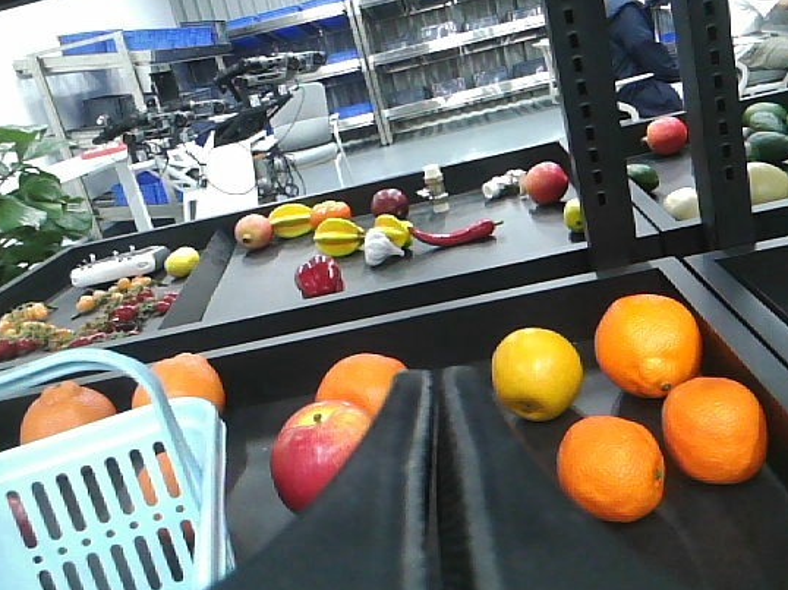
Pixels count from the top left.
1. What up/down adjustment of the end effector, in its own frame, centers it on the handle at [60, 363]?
107 mm down
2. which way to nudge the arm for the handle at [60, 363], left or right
left
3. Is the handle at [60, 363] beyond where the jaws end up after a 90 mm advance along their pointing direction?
yes
